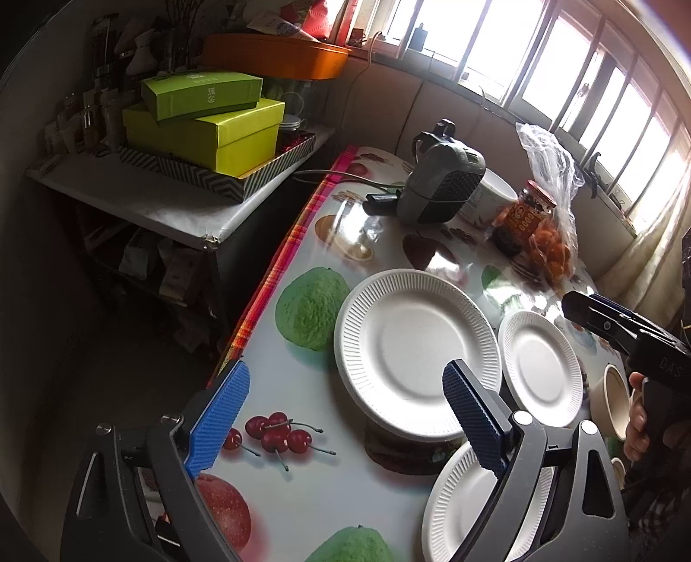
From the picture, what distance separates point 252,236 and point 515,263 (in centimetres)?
46.2

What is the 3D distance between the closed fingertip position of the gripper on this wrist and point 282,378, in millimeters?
89

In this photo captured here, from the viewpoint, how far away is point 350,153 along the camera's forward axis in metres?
0.489

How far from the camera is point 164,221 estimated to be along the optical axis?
0.875 ft

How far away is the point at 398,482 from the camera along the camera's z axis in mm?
166

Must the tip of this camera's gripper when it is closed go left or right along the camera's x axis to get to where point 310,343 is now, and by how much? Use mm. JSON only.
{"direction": "left", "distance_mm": 28}

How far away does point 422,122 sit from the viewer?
20.68 inches

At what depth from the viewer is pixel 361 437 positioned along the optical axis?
0.184m

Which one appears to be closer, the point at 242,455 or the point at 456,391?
the point at 456,391

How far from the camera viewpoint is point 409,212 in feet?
1.101

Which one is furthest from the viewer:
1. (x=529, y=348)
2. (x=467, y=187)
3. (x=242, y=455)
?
(x=467, y=187)

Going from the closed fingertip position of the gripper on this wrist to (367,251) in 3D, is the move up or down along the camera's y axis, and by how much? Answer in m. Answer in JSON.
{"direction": "up", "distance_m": 0.080}

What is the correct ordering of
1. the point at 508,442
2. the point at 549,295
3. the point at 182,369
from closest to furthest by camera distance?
the point at 508,442 < the point at 549,295 < the point at 182,369

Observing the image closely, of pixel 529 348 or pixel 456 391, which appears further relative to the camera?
pixel 529 348

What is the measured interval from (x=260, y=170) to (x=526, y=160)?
0.624 metres

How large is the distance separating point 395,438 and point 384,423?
0.023m

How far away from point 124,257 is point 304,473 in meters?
0.603

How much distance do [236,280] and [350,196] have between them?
0.764 ft

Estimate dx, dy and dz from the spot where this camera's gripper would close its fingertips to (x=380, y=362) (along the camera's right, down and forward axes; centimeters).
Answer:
(3.3, 2.8, 9.6)

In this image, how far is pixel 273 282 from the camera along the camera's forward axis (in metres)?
0.252

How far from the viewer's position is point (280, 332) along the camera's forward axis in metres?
0.220

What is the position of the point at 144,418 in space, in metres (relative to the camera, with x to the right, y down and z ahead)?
(-0.573, 0.368, 0.539)

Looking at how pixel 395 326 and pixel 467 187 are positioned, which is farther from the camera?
pixel 467 187

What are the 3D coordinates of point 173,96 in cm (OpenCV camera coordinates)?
(-19.7, -22.5, 19.7)

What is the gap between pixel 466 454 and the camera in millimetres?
177

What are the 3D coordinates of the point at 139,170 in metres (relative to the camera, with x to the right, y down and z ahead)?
(-0.348, -0.204, 0.318)

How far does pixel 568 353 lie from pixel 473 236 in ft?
0.822
